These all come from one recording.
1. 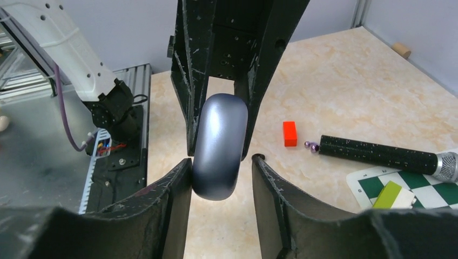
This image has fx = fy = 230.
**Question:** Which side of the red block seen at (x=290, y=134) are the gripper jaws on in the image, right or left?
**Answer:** Left.

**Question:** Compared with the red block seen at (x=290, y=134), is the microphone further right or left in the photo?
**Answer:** Right.

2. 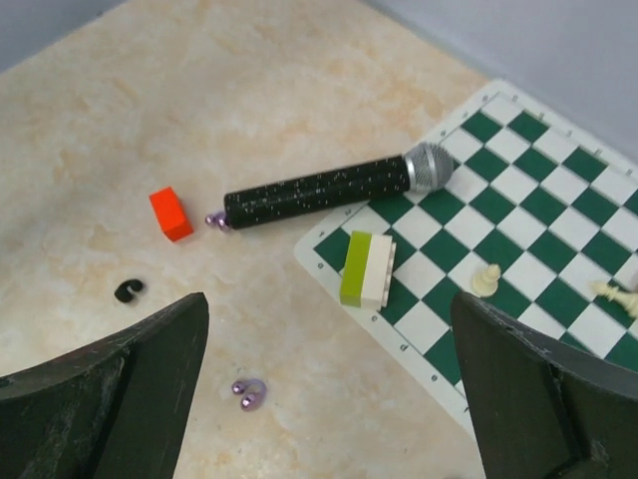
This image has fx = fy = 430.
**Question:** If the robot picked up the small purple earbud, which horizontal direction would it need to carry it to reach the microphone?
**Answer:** Right.

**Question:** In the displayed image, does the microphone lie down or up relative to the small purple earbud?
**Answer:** Up.

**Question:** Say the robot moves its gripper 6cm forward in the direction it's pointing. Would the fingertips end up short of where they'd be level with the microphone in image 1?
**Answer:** Yes.

